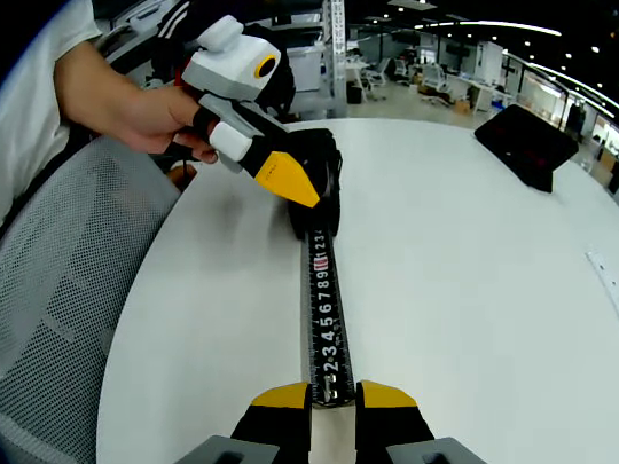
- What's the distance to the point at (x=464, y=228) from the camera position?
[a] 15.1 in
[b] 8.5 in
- [b] 8.5 in
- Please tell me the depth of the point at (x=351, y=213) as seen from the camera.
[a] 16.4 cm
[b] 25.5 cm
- [b] 25.5 cm
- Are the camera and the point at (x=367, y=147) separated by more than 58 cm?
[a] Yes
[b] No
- [b] No
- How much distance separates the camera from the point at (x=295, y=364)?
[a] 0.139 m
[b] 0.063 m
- [a] 0.139 m
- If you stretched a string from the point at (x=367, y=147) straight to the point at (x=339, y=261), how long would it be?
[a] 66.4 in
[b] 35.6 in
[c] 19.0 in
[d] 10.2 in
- [d] 10.2 in
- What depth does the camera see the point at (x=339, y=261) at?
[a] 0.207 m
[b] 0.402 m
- [a] 0.207 m
